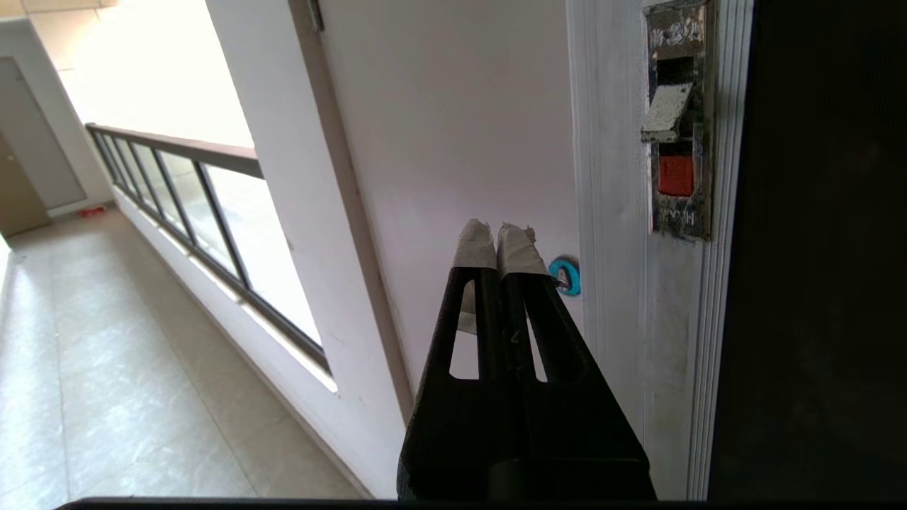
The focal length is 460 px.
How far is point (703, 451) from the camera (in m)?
0.206
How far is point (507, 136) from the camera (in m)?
0.513
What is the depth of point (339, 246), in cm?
93.5
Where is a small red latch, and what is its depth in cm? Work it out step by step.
Pixel: (677, 174)
Edge pixels: (676, 155), (676, 196)
Size in the image = 196 - 155 = 41 px
Real size ≈ 1.5 cm
Distance from the camera = focal length · real size / size in the image = 460 · 1.5 / 41 = 16.8 cm
